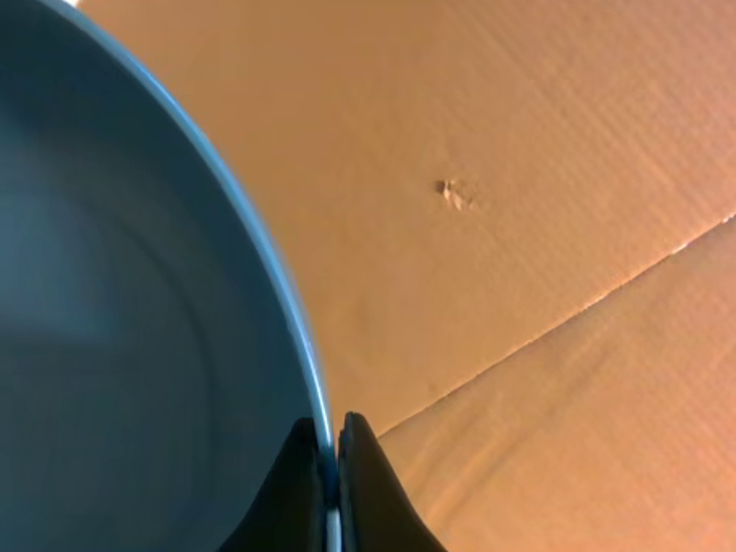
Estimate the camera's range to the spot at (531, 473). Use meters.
It's roughly 0.388 m from the lens.
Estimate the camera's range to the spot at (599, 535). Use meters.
It's roughly 0.387 m from the lens.
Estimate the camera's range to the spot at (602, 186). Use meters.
It's roughly 0.322 m from the lens.
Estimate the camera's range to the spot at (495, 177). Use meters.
It's roughly 0.336 m from the lens.
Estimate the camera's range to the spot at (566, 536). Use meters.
It's roughly 0.394 m from the lens.
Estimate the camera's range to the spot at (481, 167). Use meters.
It's roughly 0.336 m from the lens.
